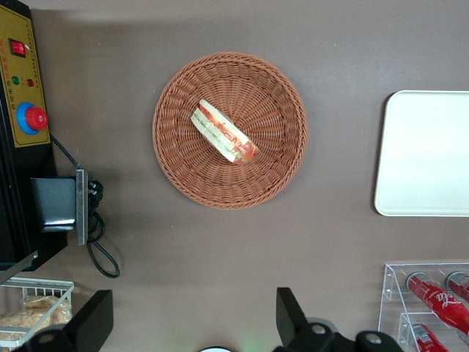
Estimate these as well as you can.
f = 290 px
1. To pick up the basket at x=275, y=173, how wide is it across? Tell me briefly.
Somewhere near 29.0 centimetres.
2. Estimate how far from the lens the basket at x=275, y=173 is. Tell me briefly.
Somewhere near 57.6 centimetres.
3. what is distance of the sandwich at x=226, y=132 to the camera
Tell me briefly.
48.6 centimetres from the camera.
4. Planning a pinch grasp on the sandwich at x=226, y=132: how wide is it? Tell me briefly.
5.1 centimetres wide.
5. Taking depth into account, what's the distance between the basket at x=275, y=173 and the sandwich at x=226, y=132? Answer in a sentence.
It's about 14.8 centimetres.
